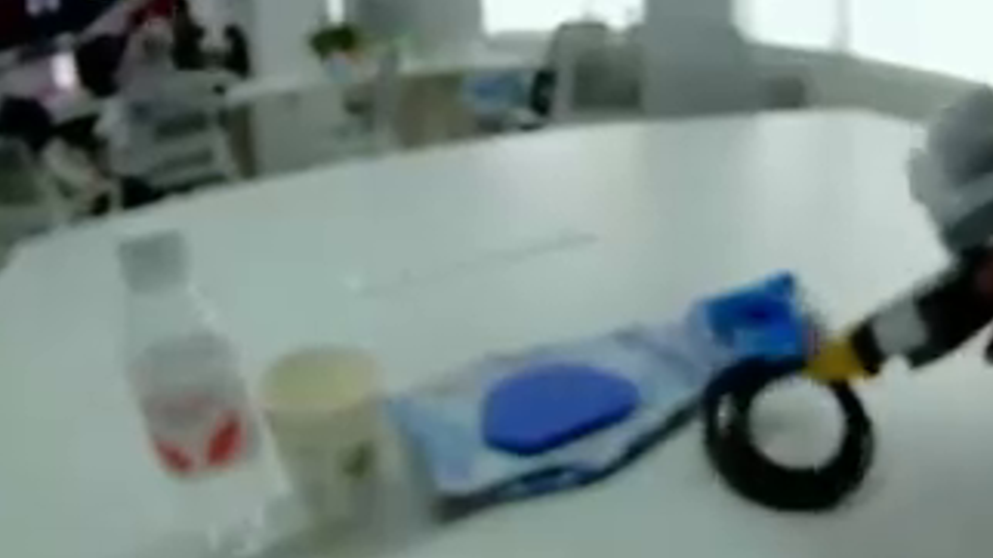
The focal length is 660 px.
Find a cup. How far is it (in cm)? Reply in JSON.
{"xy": [322, 389], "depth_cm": 31.9}
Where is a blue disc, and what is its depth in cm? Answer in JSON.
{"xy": [553, 405], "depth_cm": 41.4}
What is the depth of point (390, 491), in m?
0.368
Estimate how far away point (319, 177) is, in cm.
106.8
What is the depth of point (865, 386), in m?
0.439
